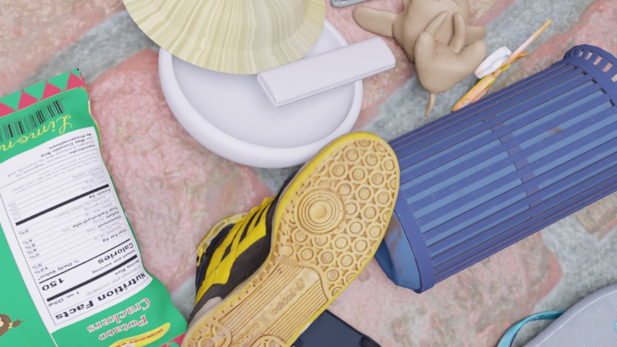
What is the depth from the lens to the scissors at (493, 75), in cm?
70.5
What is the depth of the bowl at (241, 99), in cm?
65.6
